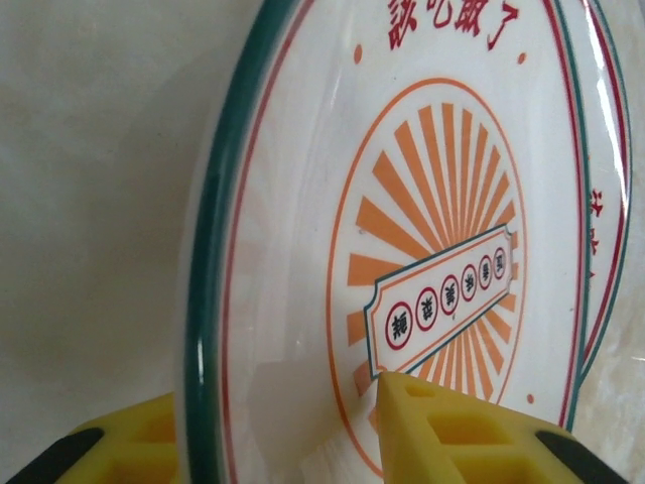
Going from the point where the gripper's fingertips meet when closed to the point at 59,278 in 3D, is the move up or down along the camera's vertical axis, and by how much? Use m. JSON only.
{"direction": "up", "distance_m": 0.027}

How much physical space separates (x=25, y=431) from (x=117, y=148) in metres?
0.07

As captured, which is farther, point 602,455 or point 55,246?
point 602,455

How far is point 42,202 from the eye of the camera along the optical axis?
0.09m

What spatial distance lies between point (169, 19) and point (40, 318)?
76 mm

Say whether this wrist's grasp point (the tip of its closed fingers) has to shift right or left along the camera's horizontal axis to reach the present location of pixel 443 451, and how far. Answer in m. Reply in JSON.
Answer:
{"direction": "right", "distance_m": 0.019}

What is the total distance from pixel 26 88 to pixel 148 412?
71 mm

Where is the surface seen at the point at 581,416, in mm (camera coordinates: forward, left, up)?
(243, -164, -106)

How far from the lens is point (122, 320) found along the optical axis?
0.315 ft

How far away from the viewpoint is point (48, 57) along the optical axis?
8.3 cm

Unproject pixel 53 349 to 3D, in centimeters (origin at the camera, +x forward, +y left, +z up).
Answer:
(8.9, 5.9, -2.3)

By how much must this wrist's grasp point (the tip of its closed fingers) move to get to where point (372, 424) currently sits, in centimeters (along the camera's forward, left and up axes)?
(1.3, -1.4, -1.4)

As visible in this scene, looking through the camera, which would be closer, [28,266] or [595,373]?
[28,266]

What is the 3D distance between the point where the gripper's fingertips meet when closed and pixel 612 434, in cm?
29.0

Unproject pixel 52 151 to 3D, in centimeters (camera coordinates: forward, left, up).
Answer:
(8.5, 5.7, 2.0)

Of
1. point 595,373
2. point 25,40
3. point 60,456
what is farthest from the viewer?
point 595,373

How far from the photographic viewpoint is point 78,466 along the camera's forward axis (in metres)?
0.06

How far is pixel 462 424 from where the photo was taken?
7.2cm

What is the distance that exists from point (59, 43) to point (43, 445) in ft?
0.29

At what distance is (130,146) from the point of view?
93mm

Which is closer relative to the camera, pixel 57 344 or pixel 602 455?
pixel 57 344

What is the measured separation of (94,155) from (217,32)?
45 mm

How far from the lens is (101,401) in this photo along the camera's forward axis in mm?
95

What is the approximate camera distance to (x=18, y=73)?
8.1 cm

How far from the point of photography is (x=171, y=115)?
0.321 ft

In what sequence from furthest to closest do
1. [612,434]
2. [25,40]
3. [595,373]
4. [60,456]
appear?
[612,434]
[595,373]
[25,40]
[60,456]
